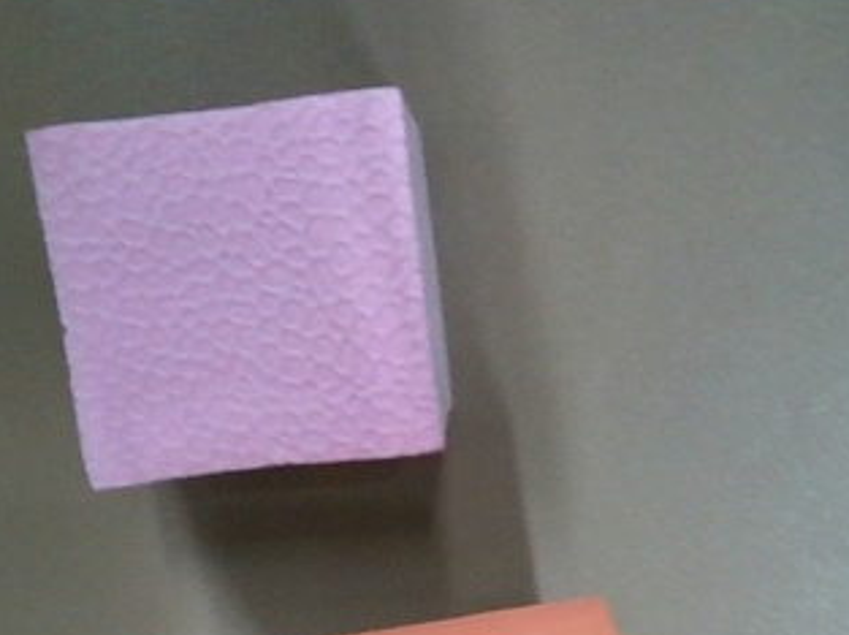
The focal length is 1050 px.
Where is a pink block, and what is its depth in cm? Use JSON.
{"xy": [245, 248], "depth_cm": 17.1}
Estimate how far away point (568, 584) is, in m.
0.241
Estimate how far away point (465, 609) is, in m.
0.244
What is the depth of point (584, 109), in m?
0.224
